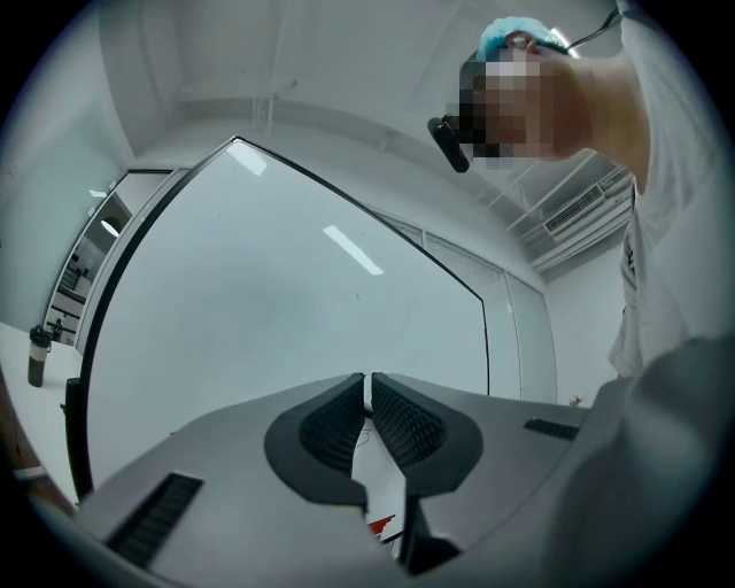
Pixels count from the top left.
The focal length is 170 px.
| range the board at (287,298) to the surface at (343,358) (cm) | 14.9 |
| camera proximity the board at (287,298) vs the surface at (343,246) | board at (287,298) |
| camera distance the surface at (509,333) minus the surface at (397,288) (cm) | 88.5 |
| the surface at (278,278) distance from lens (cm) | 27.6 |
| farthest of the surface at (513,292) and the surface at (427,291) | surface at (513,292) |
